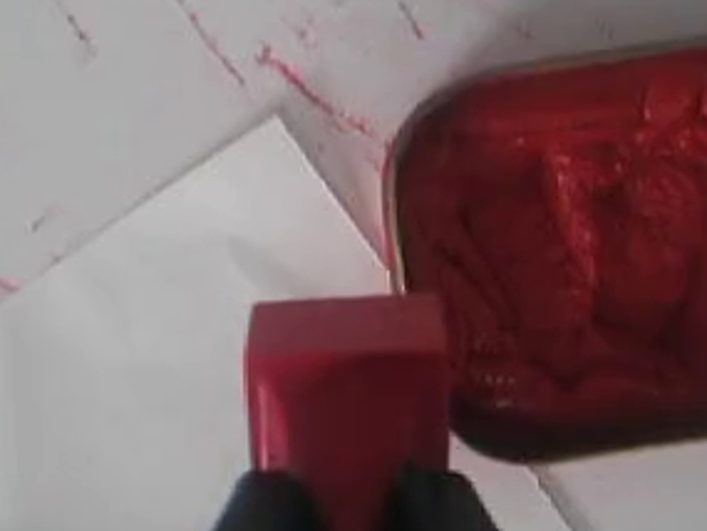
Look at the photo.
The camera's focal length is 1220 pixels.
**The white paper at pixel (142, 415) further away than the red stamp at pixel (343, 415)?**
yes

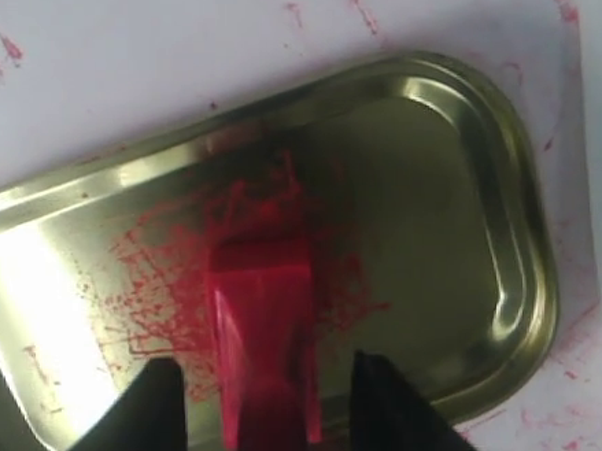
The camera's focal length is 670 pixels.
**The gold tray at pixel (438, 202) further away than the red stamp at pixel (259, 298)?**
yes

